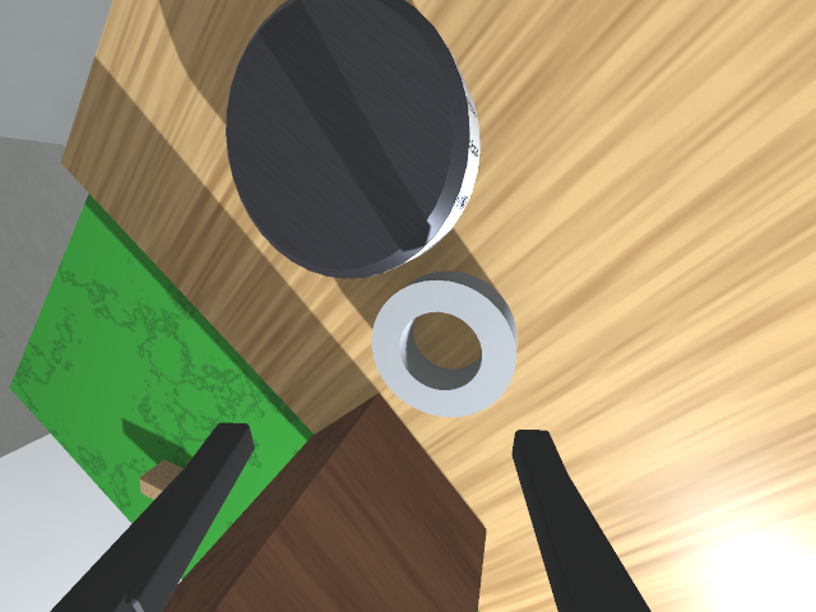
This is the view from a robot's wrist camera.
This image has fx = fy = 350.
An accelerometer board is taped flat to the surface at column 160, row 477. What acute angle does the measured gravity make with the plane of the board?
Approx. 0 deg
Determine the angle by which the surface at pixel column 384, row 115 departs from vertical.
Approx. 90 deg
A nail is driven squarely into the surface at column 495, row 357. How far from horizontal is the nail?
Approx. 90 deg
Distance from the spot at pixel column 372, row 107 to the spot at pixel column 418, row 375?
Approx. 3.8 inches
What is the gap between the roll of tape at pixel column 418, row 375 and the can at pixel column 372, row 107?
Approx. 0.3 inches
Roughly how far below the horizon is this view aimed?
Approx. 66 deg
